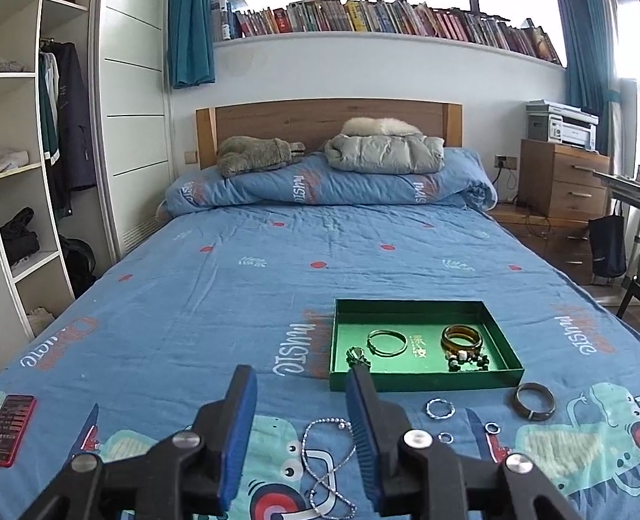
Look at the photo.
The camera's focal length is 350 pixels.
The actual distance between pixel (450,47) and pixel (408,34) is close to 0.26 m.
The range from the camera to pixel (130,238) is 1.58 m.
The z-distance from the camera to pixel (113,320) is 0.67 m.
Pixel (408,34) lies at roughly 1.70 m from the camera.
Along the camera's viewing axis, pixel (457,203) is 1.55 m out.
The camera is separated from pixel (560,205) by 1.64 m.
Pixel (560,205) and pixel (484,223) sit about 0.77 m from each other.
